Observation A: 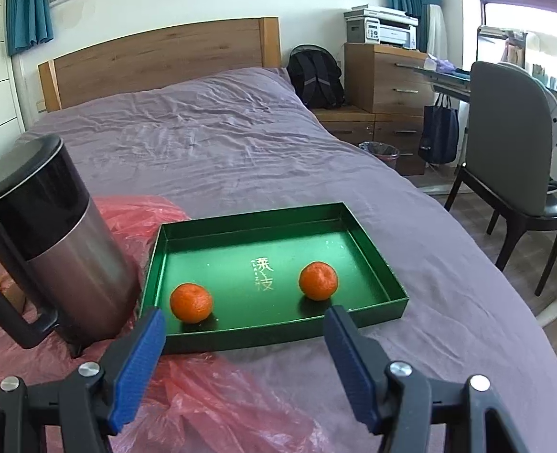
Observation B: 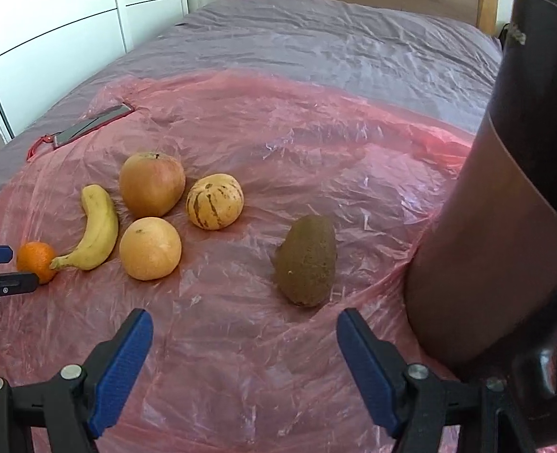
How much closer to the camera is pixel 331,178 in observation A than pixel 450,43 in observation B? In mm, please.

246 mm

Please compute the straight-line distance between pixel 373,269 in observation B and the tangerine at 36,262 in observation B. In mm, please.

roughly 295 mm

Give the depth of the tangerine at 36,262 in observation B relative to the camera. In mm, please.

roughly 199 mm

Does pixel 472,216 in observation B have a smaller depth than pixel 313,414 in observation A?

yes

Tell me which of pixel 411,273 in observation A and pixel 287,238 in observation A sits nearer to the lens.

pixel 411,273 in observation A

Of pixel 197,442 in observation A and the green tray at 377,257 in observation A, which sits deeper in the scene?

the green tray at 377,257 in observation A

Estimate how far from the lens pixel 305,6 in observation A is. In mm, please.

roughly 1480 mm

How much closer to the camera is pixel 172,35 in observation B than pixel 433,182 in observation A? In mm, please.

904 mm

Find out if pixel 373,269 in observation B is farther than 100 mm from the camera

yes

